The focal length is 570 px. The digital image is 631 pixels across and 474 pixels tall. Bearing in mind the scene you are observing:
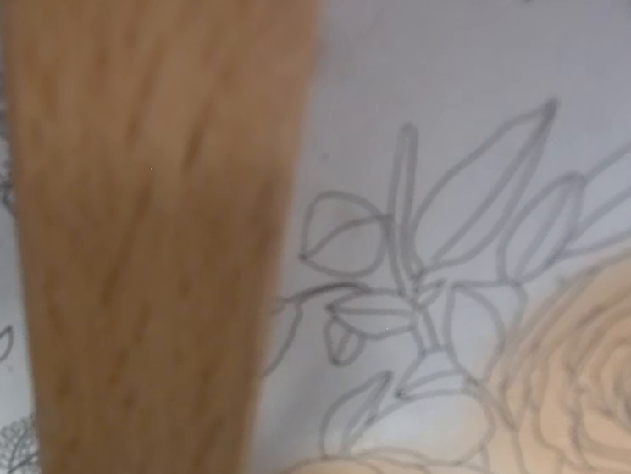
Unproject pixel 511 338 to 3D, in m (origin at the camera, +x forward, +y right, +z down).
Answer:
(0.076, 0.021, 0.012)

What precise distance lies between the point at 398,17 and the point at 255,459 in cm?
5.3

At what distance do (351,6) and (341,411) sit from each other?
0.044 m

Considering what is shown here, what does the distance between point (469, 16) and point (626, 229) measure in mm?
27

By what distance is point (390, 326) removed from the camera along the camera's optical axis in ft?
0.242

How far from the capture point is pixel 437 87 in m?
0.065

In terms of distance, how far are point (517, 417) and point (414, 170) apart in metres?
0.034

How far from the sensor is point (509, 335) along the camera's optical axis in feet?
0.248

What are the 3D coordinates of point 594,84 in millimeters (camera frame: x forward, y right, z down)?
(67, 24, -13)

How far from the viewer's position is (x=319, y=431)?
78mm

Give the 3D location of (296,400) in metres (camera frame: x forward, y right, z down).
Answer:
(0.076, -0.003, 0.020)

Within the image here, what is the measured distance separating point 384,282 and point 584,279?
20 mm

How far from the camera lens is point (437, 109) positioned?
0.066m

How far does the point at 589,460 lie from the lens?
83mm

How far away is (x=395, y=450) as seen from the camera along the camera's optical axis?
0.263 feet

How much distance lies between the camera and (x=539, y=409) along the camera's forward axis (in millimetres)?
80

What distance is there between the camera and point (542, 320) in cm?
7.5

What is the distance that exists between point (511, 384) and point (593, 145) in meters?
0.027
